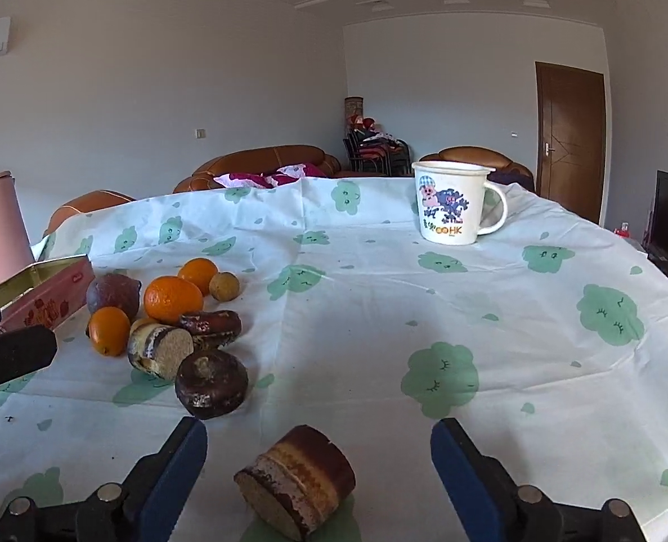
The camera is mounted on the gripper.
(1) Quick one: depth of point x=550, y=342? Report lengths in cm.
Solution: That's 20.5cm.
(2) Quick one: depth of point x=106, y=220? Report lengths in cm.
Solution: That's 54.2cm.
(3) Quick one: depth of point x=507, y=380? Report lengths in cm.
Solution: That's 17.4cm.
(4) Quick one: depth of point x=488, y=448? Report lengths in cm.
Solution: That's 13.1cm.
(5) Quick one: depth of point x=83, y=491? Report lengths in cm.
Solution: That's 10.5cm.
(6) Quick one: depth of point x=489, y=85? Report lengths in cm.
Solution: That's 358.3cm.
